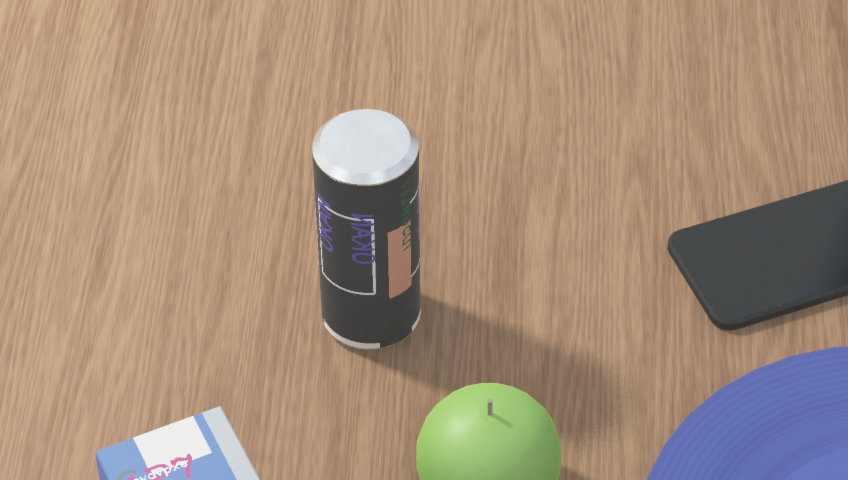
- Looking at this photo, what's the depth of the point at column 733, row 67 in metres? Tell me briefly.
- The depth is 1.40 m.
- the depth at the point at column 238, row 73 in metres? Tell me briefly.
- Roughly 1.40 m from the viewpoint.
- The can located at column 368, row 227 and the point at column 224, row 170: distance in metres? Tell me briefly.
- About 0.19 m apart.
